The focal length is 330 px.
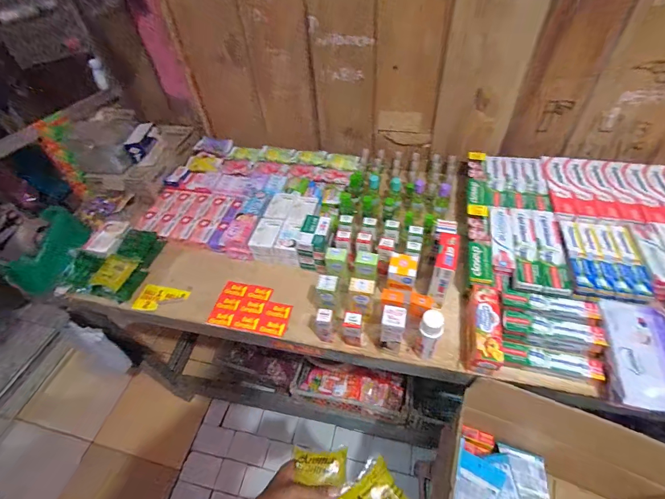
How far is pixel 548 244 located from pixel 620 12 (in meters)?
0.511

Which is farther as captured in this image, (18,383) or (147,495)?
(18,383)

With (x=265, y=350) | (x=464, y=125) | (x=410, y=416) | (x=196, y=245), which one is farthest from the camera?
(x=265, y=350)

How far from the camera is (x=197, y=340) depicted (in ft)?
4.752

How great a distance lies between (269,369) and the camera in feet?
3.829

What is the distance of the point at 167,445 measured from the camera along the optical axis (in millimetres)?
1298

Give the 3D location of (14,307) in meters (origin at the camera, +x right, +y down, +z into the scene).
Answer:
(-1.396, 0.254, 1.469)

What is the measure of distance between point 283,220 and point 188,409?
985mm

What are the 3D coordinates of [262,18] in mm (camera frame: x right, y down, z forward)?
(-193, -639, 926)

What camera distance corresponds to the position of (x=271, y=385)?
1166 millimetres

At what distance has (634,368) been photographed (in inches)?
21.24

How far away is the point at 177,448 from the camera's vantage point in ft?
4.214

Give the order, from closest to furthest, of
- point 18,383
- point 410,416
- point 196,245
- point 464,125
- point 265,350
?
1. point 196,245
2. point 464,125
3. point 410,416
4. point 265,350
5. point 18,383

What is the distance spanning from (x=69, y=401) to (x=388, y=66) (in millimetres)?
1730

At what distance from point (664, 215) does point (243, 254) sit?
3.147ft

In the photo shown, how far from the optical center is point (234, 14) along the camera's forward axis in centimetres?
93.2

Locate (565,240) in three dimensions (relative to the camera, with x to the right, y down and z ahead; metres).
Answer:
(0.515, -0.019, 0.738)

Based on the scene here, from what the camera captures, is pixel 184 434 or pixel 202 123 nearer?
pixel 202 123

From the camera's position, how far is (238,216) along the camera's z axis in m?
0.835

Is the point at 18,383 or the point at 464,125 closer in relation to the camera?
the point at 464,125

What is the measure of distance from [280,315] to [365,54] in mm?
719

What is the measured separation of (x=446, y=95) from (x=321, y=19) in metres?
0.387

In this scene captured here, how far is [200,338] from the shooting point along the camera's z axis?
1.459m
